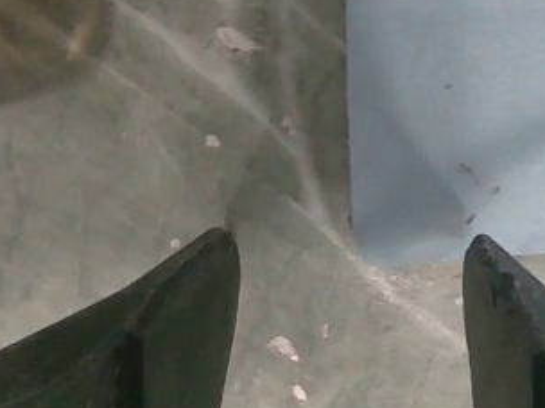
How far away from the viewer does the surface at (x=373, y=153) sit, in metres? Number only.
0.148
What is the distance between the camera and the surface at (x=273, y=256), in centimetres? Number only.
15.9
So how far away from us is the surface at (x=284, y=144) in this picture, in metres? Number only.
0.148
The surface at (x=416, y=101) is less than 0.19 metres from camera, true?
Yes.
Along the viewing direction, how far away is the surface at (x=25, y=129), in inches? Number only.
5.8
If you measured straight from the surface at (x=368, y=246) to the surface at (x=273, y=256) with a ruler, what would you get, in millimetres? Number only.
19
